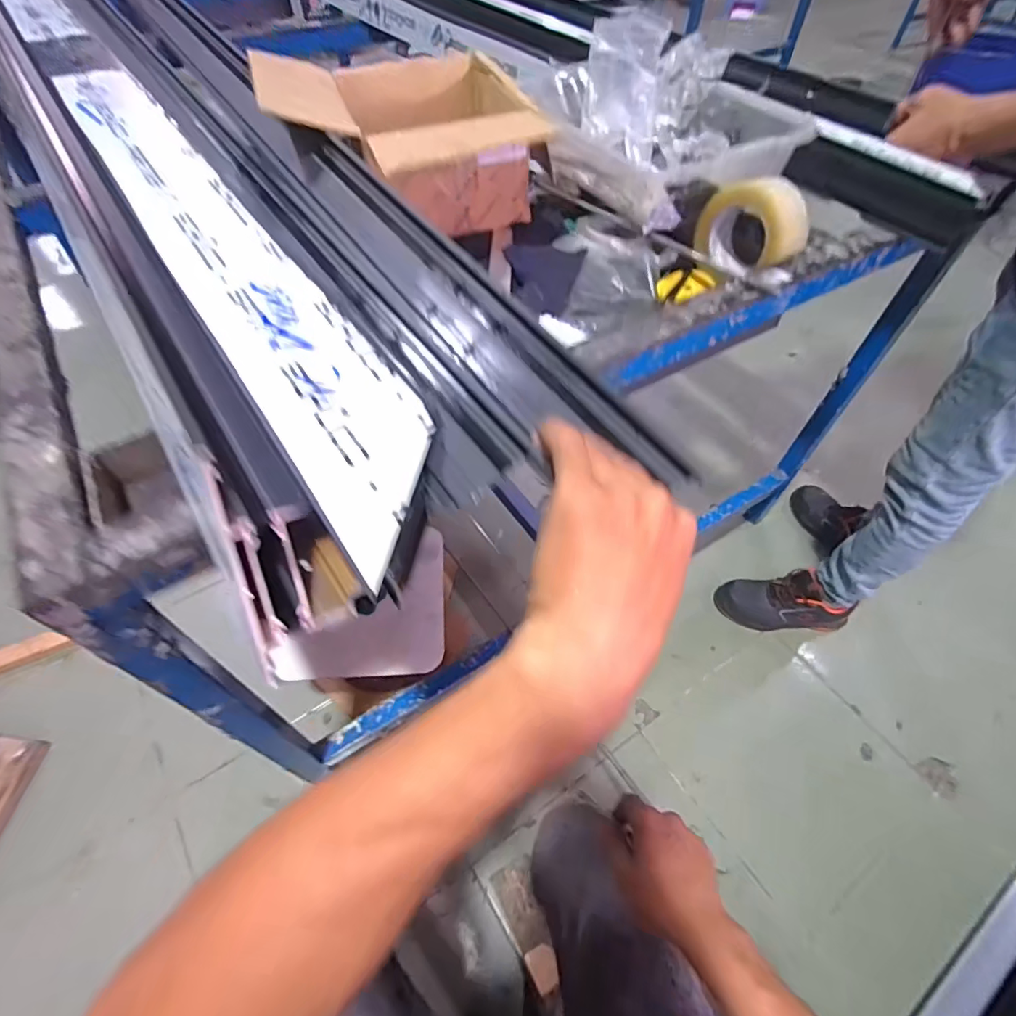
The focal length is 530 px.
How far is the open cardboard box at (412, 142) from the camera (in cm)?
69.7
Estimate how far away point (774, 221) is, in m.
0.614
